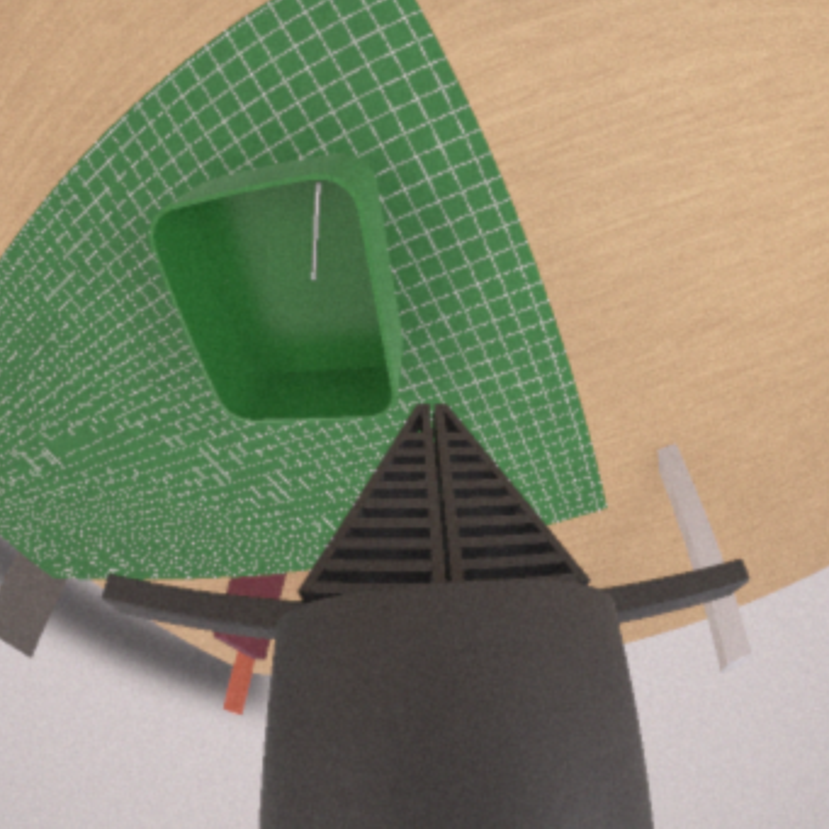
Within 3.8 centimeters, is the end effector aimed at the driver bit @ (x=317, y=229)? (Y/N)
N
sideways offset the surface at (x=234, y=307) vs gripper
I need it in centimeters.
left: 15.1
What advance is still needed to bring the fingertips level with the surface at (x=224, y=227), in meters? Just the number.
0.252
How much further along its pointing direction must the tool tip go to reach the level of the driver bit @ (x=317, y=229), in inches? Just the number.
9.5
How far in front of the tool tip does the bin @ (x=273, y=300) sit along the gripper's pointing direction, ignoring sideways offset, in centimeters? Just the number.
24.4
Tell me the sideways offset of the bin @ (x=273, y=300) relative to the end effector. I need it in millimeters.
left: 113
